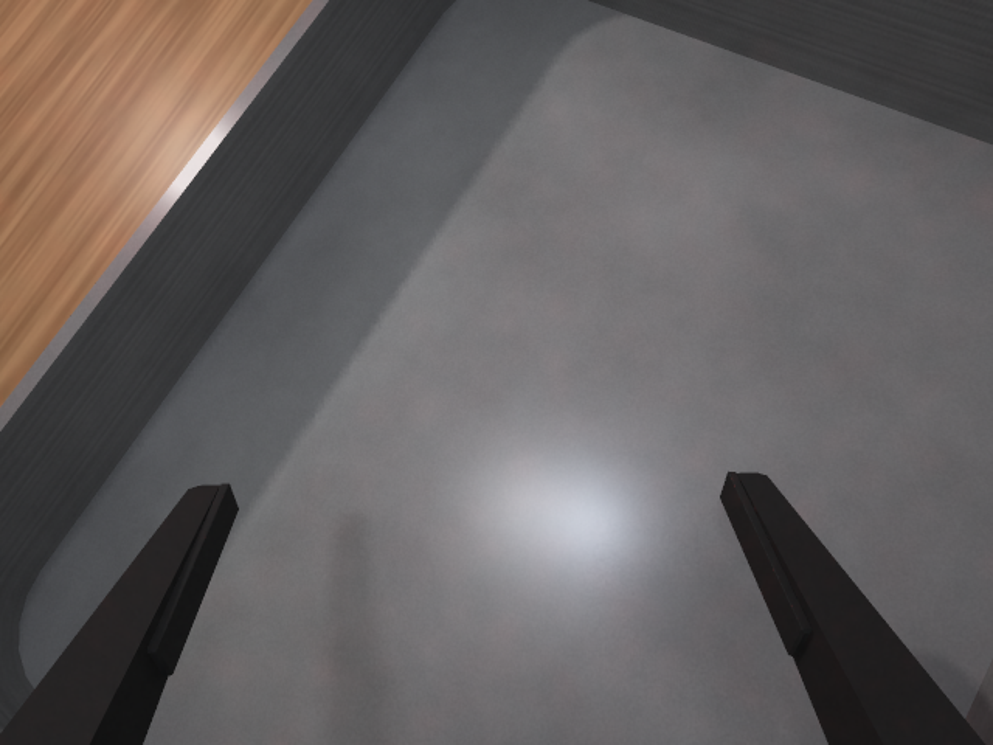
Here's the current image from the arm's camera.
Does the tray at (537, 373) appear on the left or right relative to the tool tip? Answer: Right
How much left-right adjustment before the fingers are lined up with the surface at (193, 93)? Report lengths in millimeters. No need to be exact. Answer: Left 117 millimeters
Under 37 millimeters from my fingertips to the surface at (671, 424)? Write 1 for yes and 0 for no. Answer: 0
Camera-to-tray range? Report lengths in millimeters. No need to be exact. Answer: 193 millimeters
